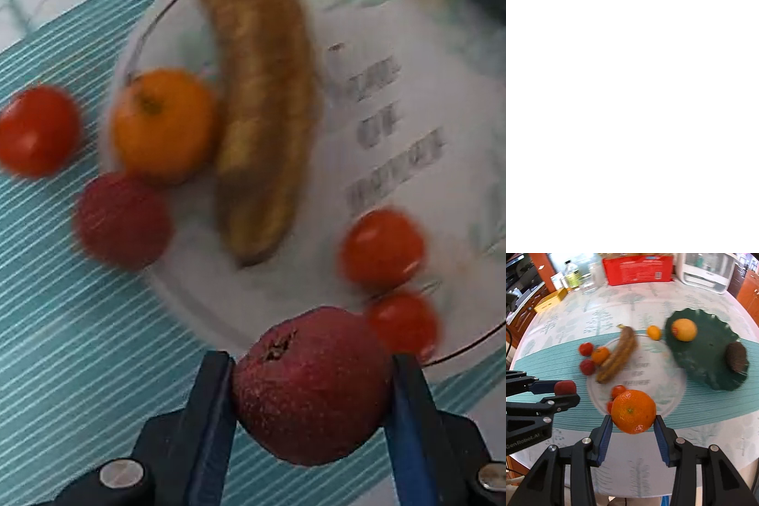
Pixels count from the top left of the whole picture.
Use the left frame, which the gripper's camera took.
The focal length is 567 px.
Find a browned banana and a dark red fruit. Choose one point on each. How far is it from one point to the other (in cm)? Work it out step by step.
Browned banana: pixel (258, 93), depth ~ 18.8 cm
Dark red fruit: pixel (311, 398), depth ~ 10.1 cm
Offset in the image plane ~ 7.9 cm
Depth offset = 18.8 - 10.1 = 8.7 cm
Straight-line distance = sqrt(offset in the image plane**2 + depth offset**2) = sqrt(7.9**2 + 8.7**2) = 11.8 cm
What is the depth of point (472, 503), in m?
0.075
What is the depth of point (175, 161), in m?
0.187
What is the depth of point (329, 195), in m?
0.217
